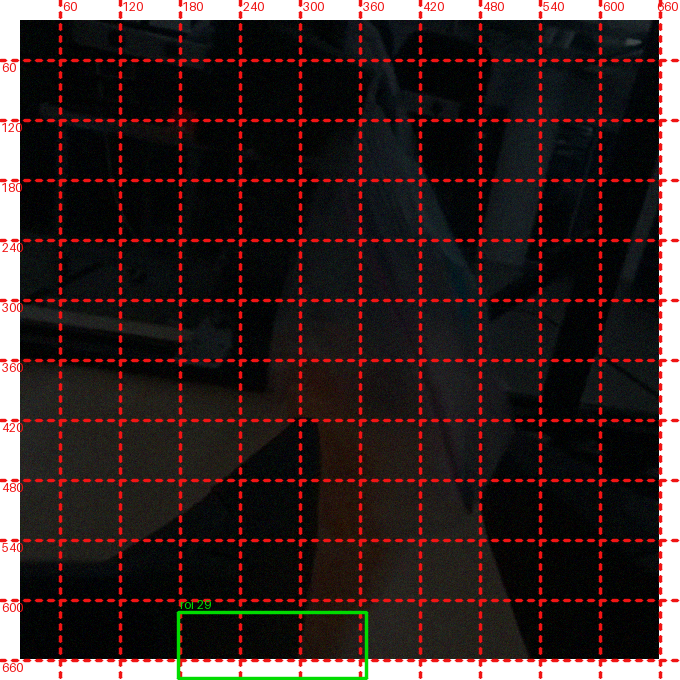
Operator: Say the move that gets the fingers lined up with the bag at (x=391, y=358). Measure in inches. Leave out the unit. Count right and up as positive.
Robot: (-0.1, 0.6)
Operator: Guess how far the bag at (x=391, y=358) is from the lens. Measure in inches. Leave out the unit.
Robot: 4.3
